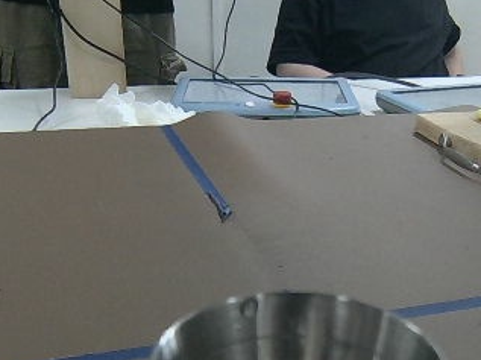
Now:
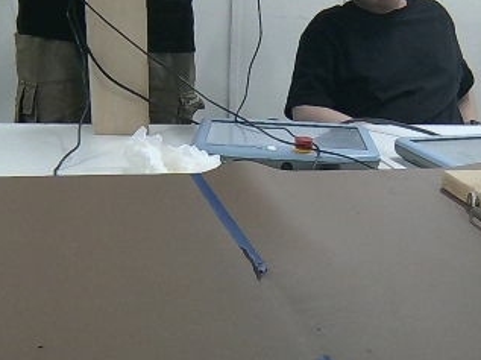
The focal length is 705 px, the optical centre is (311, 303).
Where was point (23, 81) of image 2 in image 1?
[0, 48]
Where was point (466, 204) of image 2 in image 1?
[438, 145]
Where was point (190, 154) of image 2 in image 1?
[164, 110]
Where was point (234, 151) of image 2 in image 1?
[211, 107]
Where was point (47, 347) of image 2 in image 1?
[5, 289]
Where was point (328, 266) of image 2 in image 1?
[294, 208]
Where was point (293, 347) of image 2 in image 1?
[253, 282]
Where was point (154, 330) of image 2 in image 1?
[113, 271]
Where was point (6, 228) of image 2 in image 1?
out of view
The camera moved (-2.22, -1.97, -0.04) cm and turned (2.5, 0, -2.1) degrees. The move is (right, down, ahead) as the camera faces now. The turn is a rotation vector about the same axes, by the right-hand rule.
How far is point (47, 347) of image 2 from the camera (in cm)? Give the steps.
Match in image 1: (5, 289)
Lens distortion: small
With the camera's turn undone = (5, 289) rotated by (-2.5, 0, 2.1) degrees = (5, 309)
Parallax in x = 5 - 47 = -42 px
Pixels from centre = 5 - 311 = -306 px
Depth = (focal length * move right - pixels from centre * move ahead) / parallax = (705 * (-2.22) - (-306) * (-0.04)) / (-42) = (-1565.1 - 12.24) / (-42) = -1577.34 / (-42) = 37.6 cm
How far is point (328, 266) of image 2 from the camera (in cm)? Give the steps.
Match in image 1: (294, 208)
Lens distortion: small
With the camera's turn undone = (294, 208) rotated by (-2.5, 0, 2.1) degrees = (297, 239)
Parallax in x = 297 - 328 = -31 px
Pixels from centre = 297 - 311 = -14 px
Depth = (focal length * move right - pixels from centre * move ahead) / parallax = (705 * (-2.22) - (-14) * (-0.04)) / (-31) = (-1565.1 - 0.56) / (-31) = -1565.66 / (-31) = 50.5 cm
